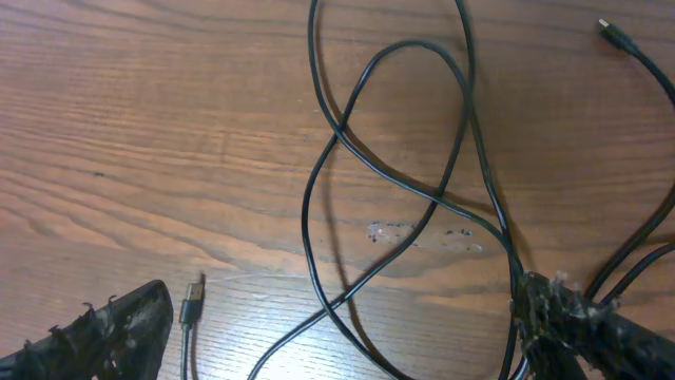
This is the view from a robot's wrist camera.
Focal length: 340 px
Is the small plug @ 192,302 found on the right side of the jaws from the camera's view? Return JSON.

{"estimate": false}

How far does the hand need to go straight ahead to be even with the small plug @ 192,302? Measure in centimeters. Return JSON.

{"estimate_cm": 13.6}

